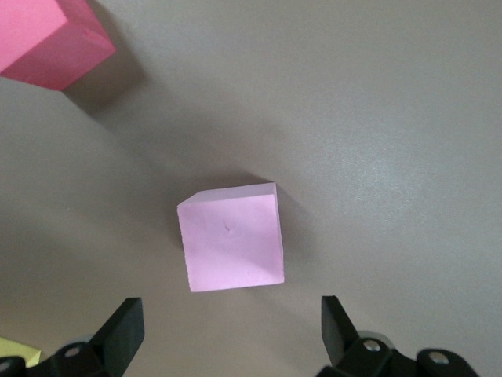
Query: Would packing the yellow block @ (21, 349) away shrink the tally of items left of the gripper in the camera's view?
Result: yes
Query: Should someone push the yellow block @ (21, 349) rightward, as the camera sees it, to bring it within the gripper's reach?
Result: yes
